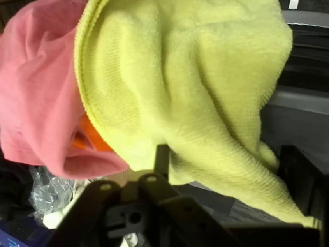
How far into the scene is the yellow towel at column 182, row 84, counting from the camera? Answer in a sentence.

The distance from the camera to the yellow towel at column 182, row 84 comes out to 6.2 inches.

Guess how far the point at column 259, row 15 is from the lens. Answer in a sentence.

From where the picture was taken, the point at column 259, row 15 is about 6.8 inches away.

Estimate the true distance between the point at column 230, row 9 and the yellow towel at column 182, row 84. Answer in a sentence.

A straight line from the point at column 230, row 9 to the yellow towel at column 182, row 84 would be 2.5 inches long.

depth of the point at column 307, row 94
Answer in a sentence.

The point at column 307, row 94 is at a depth of 5.7 inches.

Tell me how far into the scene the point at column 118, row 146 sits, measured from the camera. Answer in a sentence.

The depth of the point at column 118, row 146 is 7.0 inches.

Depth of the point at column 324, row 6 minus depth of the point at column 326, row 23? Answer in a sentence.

Subtracting the depth of the point at column 326, row 23 from that of the point at column 324, row 6 gives 16.4 inches.

